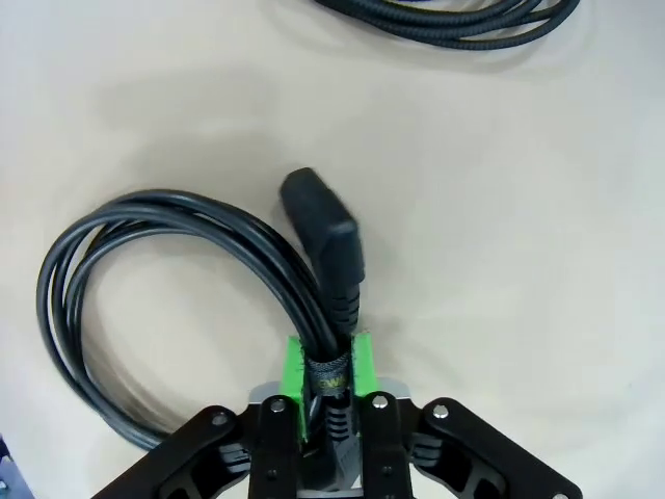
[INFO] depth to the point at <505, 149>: 134 mm
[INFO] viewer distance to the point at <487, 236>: 142 mm
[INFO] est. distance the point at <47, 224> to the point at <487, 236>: 206 mm
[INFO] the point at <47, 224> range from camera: 151 mm
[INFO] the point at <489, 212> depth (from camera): 140 mm
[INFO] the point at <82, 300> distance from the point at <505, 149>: 202 mm
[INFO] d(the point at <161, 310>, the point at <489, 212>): 146 mm
